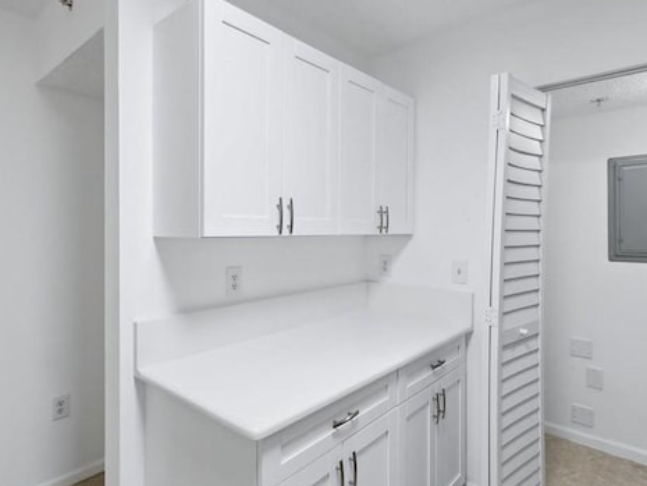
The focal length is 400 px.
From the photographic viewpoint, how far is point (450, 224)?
2.24 meters

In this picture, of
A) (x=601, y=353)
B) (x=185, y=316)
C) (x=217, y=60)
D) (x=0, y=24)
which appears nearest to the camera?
(x=217, y=60)

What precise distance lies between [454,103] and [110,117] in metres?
1.71

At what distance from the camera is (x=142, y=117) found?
1.47 m

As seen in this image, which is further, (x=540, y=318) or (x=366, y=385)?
(x=540, y=318)

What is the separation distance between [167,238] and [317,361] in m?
0.76

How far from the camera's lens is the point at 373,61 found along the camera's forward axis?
2.57m

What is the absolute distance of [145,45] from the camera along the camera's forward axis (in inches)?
57.7

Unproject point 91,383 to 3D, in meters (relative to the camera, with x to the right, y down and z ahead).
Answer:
(-1.34, 0.81, 2.25)

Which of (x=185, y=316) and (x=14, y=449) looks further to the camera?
(x=14, y=449)

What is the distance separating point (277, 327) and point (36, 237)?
136 cm

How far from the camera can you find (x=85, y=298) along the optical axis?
7.33ft

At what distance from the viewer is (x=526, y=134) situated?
1.81m

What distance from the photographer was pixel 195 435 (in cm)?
129

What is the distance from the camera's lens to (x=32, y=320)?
203 centimetres

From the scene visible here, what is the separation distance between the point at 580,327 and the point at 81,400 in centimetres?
287

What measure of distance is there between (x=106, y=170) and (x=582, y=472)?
281 cm

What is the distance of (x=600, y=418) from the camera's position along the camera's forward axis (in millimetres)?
2357

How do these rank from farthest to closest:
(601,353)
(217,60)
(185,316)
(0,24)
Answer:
(601,353) → (0,24) → (185,316) → (217,60)

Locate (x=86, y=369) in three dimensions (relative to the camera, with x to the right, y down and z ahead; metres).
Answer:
(-1.36, 0.73, 2.23)

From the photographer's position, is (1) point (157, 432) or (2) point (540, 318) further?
(2) point (540, 318)

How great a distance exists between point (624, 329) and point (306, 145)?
2.02 metres

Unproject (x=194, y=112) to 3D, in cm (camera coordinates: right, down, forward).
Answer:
(-43, -43, 132)
